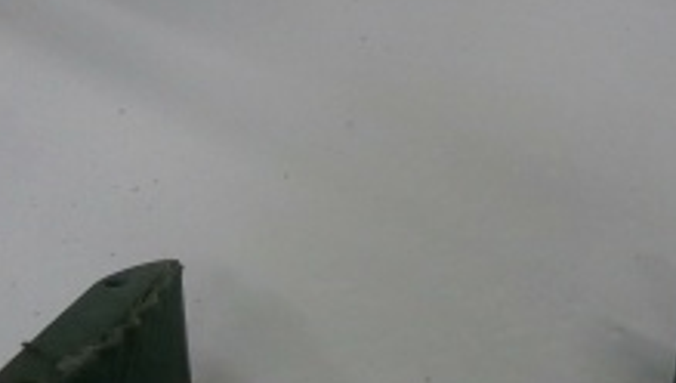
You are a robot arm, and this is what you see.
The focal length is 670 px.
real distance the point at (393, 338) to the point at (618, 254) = 4.4 cm
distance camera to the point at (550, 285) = 11.6 cm
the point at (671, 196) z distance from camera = 12.5 cm
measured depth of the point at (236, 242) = 12.3 cm
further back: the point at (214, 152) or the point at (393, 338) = The point at (214, 152)
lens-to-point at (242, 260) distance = 12.1 cm
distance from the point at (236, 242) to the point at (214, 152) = 2.1 cm
